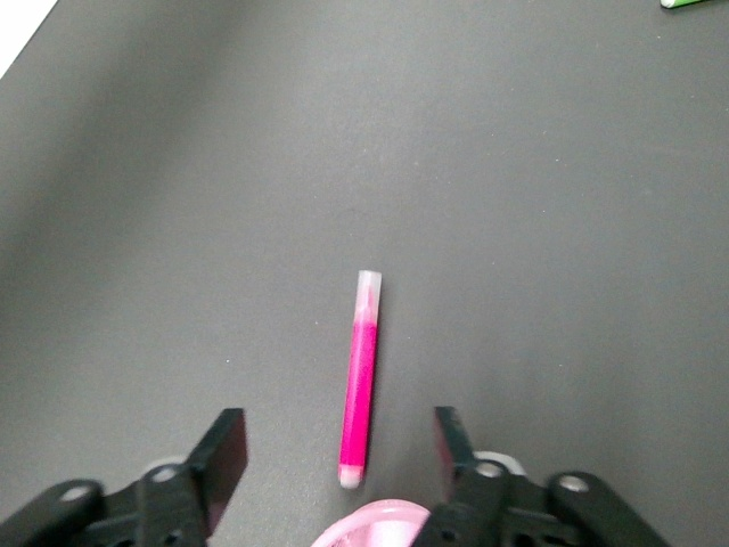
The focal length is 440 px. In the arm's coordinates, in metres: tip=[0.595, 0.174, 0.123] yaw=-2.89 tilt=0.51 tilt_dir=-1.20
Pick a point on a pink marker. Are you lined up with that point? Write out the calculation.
Pink marker: pixel (355, 426)
Spot straight below the gripper: (365, 456)
Gap right in the image ≈ -0.006 m
Gap up in the image ≈ 0.017 m
Image right, in the arm's axes = (cos(yaw), sin(yaw)) = (cos(-2.89), sin(-2.89)) = (-0.969, -0.249)
Image up, in the arm's axes = (-sin(yaw), cos(yaw)) = (0.249, -0.969)
Move = gap right · image right + gap up · image up = -0.006 · (-0.969, -0.249) + 0.017 · (0.249, -0.969) = (0.010, -0.015) m
New position = tip + move = (0.595, 0.174) + (0.010, -0.015) = (0.605, 0.159) m
Length of the move = √(0.010² + (-0.015)²) = 0.018 m
Lined up (within 0.02 m)? 0.018 < 0.02, so yes
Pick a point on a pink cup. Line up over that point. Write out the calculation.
Pink cup: pixel (388, 523)
Spot straight below the gripper: (365, 456)
Gap right in the image ≈ 0.016 m
Gap up in the image ≈ -0.029 m
Image right, in the arm's axes = (cos(yaw), sin(yaw)) = (cos(-2.89), sin(-2.89)) = (-0.969, -0.249)
Image up, in the arm's axes = (-sin(yaw), cos(yaw)) = (0.249, -0.969)
Move = gap right · image right + gap up · image up = 0.016 · (-0.969, -0.249) + (-0.029) · (0.249, -0.969) = (-0.023, 0.024) m
New position = tip + move = (0.595, 0.174) + (-0.023, 0.024) = (0.572, 0.198) m
Length of the move = √((-0.023)² + 0.024²) = 0.033 m
Lined up already (within 0.02 m)? 0.033 ≥ 0.02, so no
